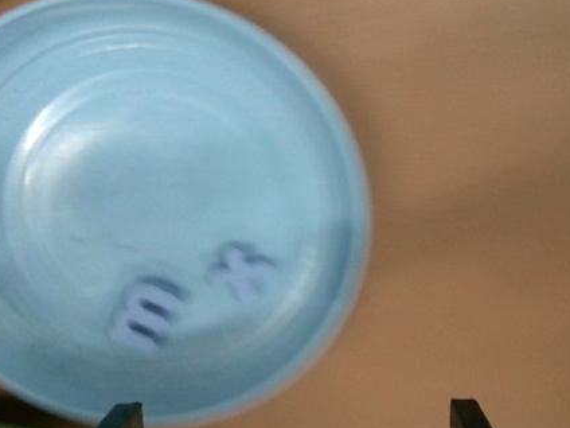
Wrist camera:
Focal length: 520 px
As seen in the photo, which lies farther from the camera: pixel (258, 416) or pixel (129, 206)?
pixel (258, 416)
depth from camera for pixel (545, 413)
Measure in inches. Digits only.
11.9
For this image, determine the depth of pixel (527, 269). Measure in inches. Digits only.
10.9
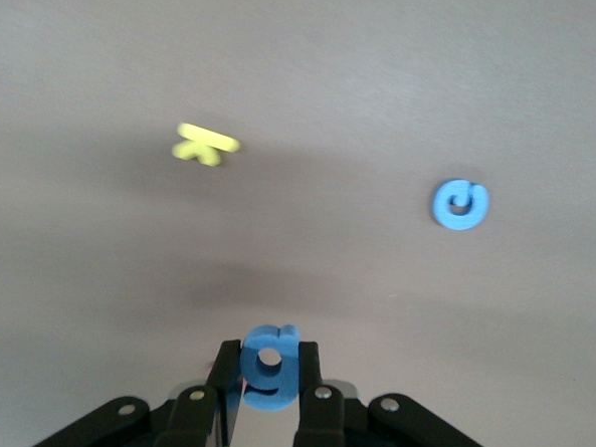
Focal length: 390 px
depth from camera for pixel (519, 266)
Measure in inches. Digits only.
9.9
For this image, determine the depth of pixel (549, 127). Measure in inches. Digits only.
9.1
